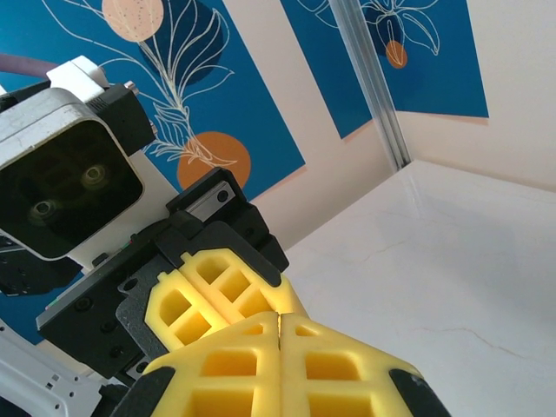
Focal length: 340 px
[INFO] measured depth of pixel (430,208): 26.5 in
[INFO] measured depth of pixel (535,45): 18.2 in
[INFO] measured depth of pixel (367,290): 22.9 in
[INFO] measured depth of pixel (522,198): 22.9 in
[INFO] measured depth of pixel (307,180): 32.6 in
[INFO] measured depth of pixel (405,79): 28.5 in
[INFO] depth of pixel (194,73): 26.3 in
